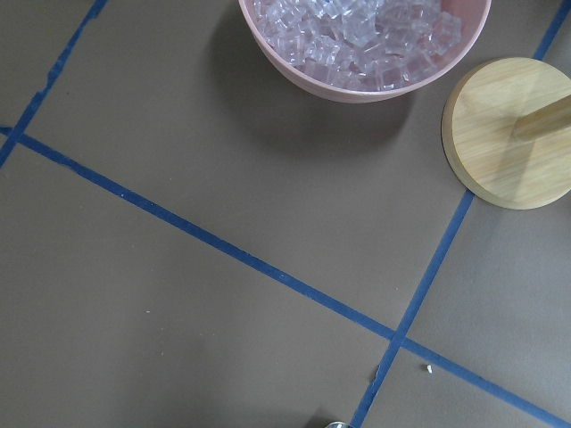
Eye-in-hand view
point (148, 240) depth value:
376 millimeters
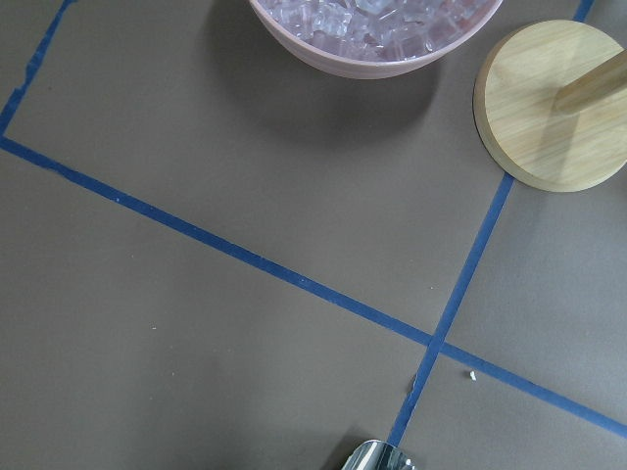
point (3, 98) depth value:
369 millimeters
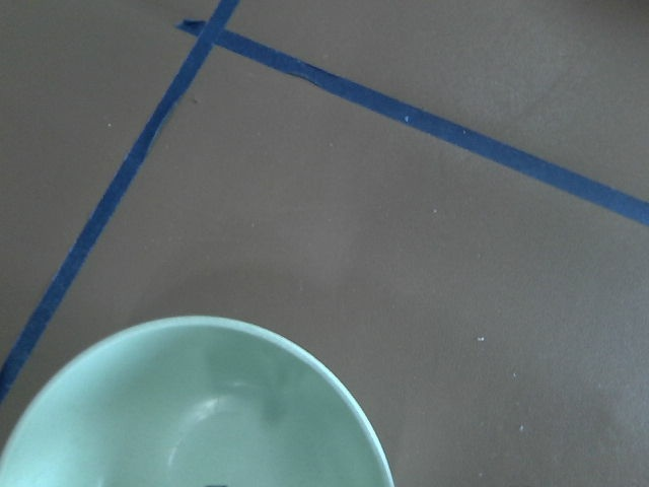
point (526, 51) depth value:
228 millimeters
